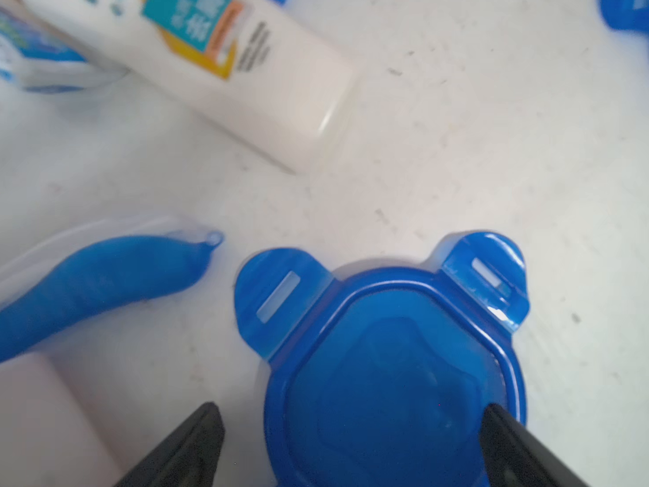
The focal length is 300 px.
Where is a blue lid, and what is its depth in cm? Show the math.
Pixel: (385, 348)
Edge pixels: (270, 378), (515, 358)
Apparent size = √((515 - 270)² + (378 - 358)²) = 246 px
Physical size ≈ 8.0 cm
Distance = focal length × physical size / apparent size = 300 × 8.0 / 246 = 9.8 cm
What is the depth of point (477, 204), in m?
0.107
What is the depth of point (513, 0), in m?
0.115
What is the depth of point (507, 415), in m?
0.083
